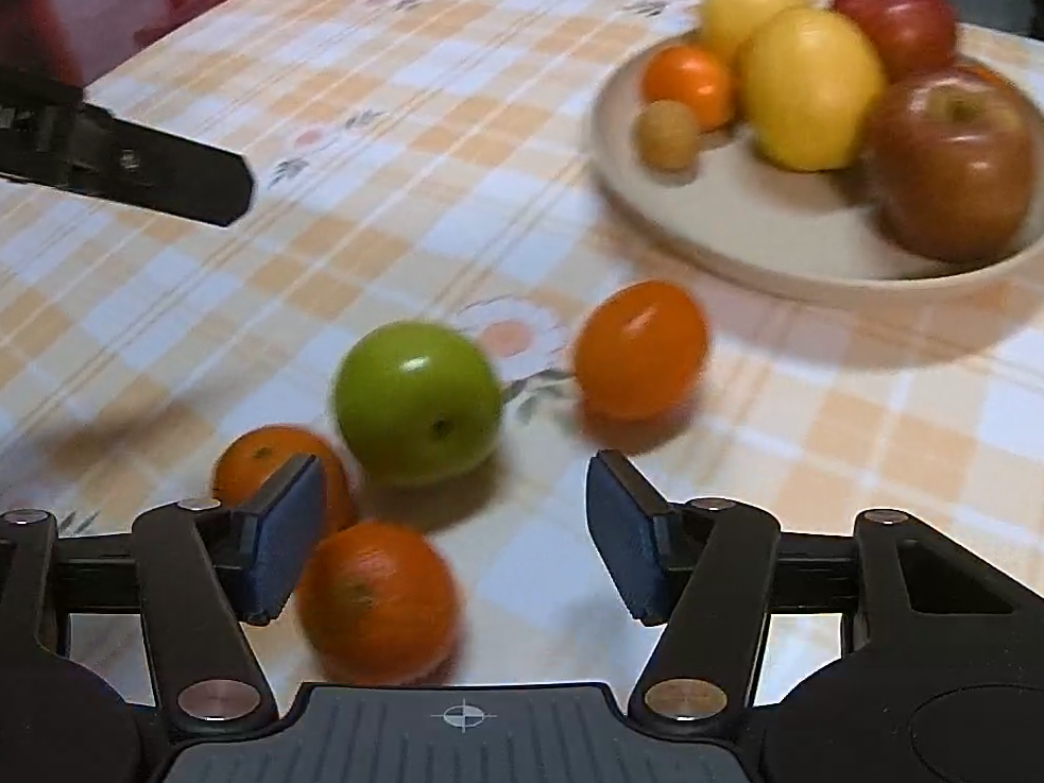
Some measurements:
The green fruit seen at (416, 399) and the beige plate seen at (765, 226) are 150 mm apart.
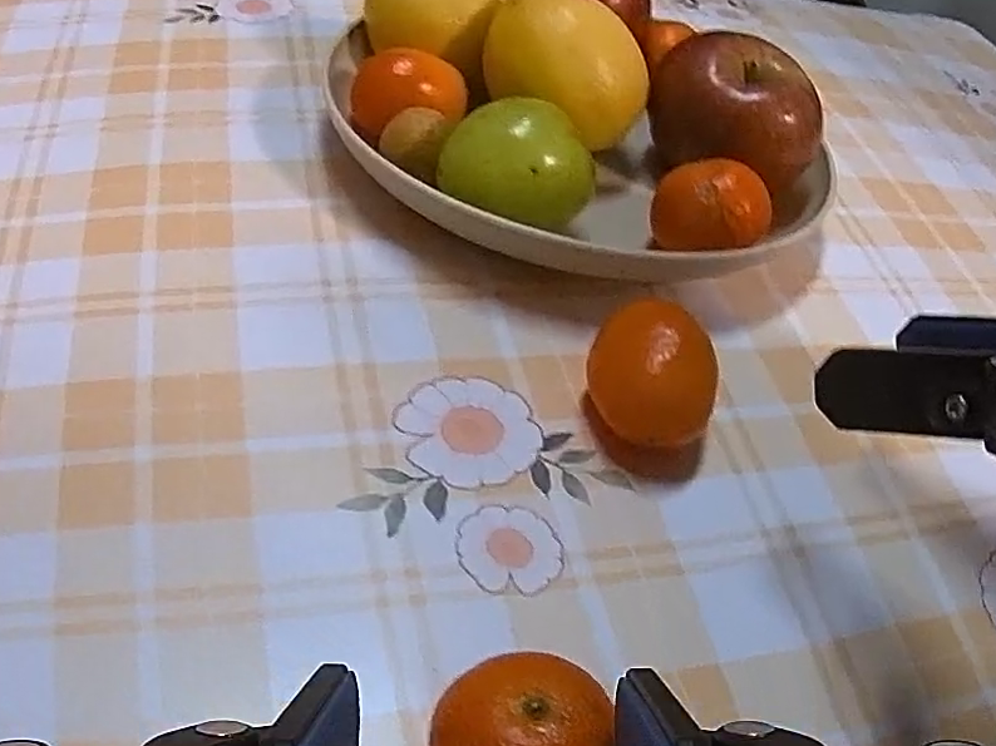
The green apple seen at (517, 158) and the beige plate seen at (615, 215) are 63 mm apart.
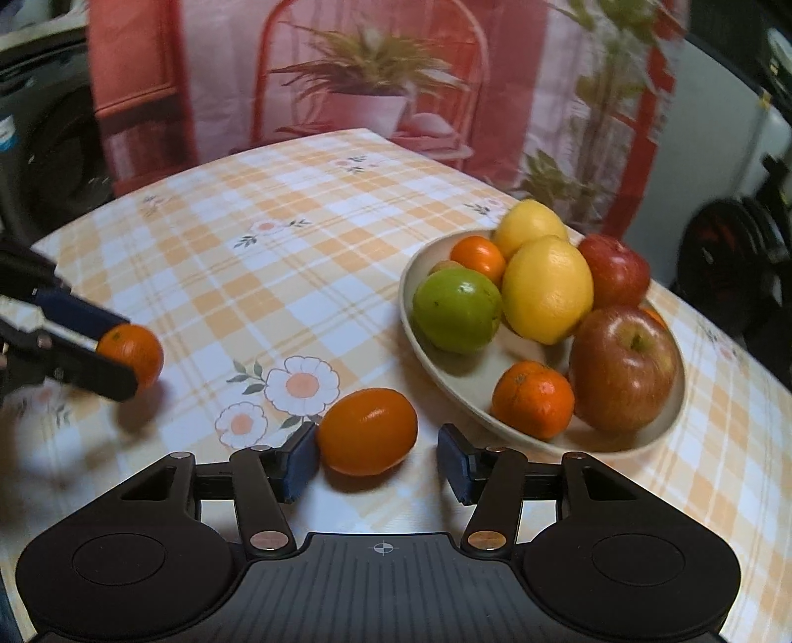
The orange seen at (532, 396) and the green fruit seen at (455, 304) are 60 mm apart.
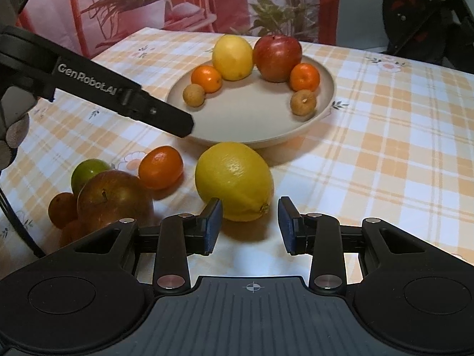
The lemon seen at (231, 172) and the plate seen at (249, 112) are 157 mm apart.
